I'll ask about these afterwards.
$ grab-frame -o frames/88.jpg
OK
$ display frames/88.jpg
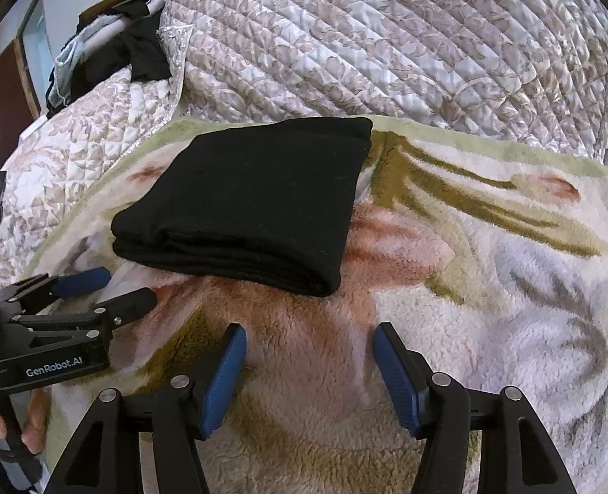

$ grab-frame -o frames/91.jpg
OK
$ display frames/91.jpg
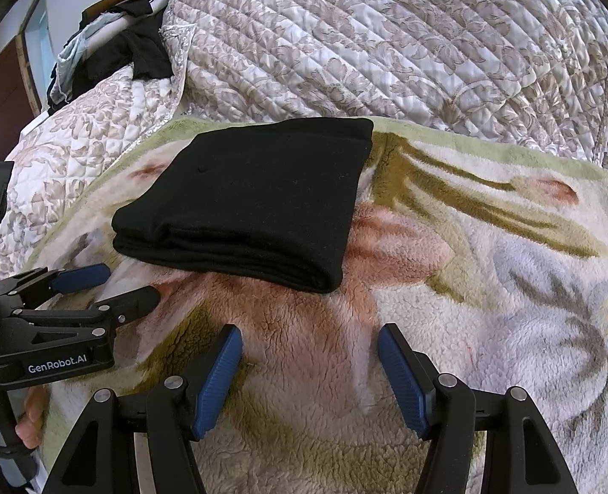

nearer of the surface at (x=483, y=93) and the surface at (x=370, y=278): the surface at (x=370, y=278)
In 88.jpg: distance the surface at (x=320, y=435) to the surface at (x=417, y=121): 38 centimeters
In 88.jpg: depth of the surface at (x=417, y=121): 32 centimeters
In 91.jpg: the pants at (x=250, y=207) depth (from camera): 14 centimeters
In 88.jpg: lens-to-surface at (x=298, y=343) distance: 11 centimeters
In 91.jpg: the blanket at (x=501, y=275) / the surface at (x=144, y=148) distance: 48 centimeters
